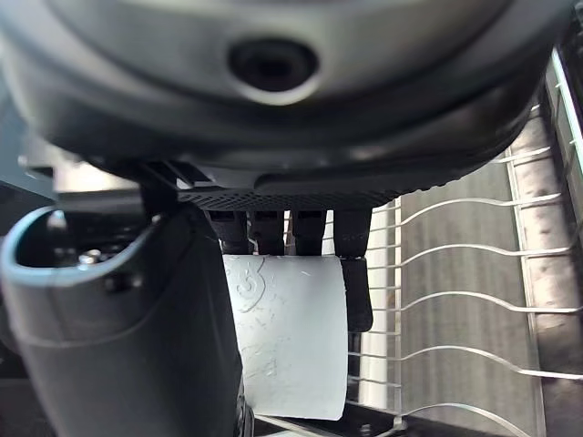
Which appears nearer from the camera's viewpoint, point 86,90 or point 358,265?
point 86,90

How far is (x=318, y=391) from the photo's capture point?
0.354 feet

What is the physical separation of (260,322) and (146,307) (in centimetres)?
6.3

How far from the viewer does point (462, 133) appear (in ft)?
0.174

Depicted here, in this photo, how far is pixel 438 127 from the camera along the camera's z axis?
0.170 ft

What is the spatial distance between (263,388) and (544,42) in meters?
0.121

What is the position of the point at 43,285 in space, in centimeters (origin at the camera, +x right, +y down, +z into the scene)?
(-3.9, 0.9, 4.3)

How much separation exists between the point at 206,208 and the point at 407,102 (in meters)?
0.066

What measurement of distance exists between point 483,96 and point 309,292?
0.282ft

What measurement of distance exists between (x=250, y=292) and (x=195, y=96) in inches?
3.20

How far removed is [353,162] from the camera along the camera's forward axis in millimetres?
62

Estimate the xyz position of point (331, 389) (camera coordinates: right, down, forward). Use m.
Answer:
(0.016, 0.064, 0.109)

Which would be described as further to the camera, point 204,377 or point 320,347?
point 320,347

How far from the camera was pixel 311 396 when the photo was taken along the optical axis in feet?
0.354

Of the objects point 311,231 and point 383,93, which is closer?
point 383,93

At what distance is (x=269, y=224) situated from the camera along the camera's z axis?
0.404 ft

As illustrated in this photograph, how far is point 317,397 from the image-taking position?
108 mm

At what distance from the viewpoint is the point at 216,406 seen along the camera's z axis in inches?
2.80

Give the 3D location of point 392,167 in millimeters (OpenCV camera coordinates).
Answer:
(23, -14, 61)

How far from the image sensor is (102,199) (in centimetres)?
5.4
